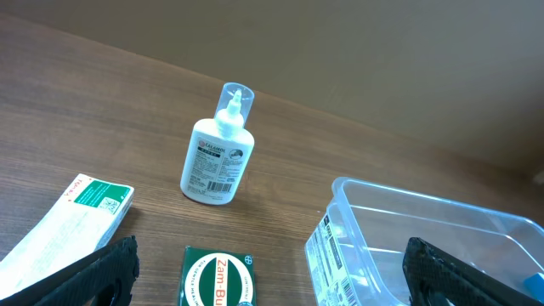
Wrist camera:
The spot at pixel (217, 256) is 0.030 m above the table.
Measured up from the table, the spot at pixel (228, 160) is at 0.071 m.
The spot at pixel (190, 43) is 0.052 m above the table.
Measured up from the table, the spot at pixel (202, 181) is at 0.034 m.
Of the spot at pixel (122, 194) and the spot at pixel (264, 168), the spot at pixel (264, 168) is lower.
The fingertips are 0.166 m off the table.
